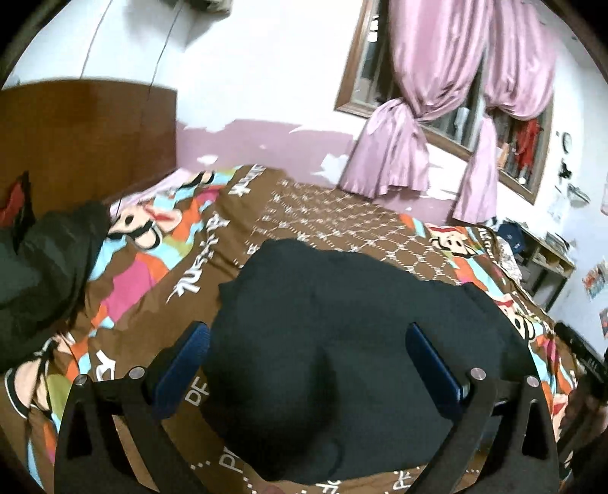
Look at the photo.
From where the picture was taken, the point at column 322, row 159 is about 1168 millimeters away.
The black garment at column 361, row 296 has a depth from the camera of 241 millimeters.
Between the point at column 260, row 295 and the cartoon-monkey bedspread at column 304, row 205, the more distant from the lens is the cartoon-monkey bedspread at column 304, row 205.
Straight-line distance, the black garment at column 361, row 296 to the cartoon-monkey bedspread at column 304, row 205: 673 millimeters.
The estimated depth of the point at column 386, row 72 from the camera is 939 millimeters.
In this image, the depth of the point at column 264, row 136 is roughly 1105 millimeters.
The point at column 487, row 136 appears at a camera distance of 979 millimeters.
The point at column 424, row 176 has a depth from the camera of 1119 millimeters.
